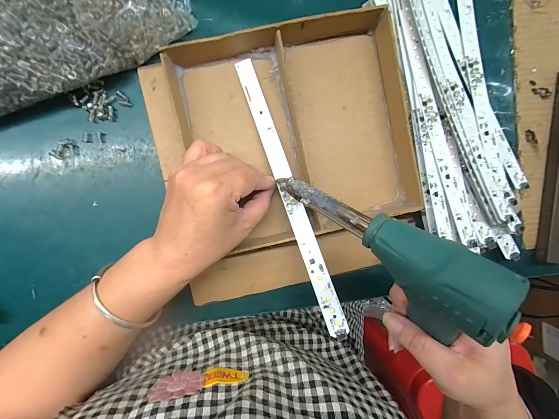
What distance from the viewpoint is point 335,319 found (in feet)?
0.772

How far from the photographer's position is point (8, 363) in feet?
0.702

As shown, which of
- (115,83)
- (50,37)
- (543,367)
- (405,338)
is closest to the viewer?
(405,338)

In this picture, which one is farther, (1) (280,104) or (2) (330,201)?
(1) (280,104)

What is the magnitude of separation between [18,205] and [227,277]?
0.230 metres

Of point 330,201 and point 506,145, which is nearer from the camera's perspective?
point 330,201

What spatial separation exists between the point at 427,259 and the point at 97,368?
0.278m

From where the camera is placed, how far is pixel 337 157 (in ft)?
0.958

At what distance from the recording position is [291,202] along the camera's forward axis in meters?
0.263

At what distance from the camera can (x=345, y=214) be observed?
0.202 metres

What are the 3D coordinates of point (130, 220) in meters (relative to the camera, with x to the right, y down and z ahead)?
(-0.158, 0.012, 0.284)

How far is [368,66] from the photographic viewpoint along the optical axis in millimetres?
288

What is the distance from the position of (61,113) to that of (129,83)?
0.076 meters

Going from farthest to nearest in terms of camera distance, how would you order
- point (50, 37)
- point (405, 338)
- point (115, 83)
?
point (115, 83)
point (50, 37)
point (405, 338)

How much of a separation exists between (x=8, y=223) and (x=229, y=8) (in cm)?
32.4

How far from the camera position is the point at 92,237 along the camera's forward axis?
0.926 ft

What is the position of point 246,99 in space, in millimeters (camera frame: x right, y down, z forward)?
(-35, -115, 281)

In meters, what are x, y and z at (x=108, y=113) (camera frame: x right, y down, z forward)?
(-0.177, -0.099, 0.277)

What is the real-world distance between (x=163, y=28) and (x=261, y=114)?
128 mm

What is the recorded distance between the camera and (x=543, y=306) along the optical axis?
0.958m

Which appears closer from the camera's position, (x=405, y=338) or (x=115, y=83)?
(x=405, y=338)

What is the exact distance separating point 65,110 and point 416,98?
0.359 m

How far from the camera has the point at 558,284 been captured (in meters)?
0.467
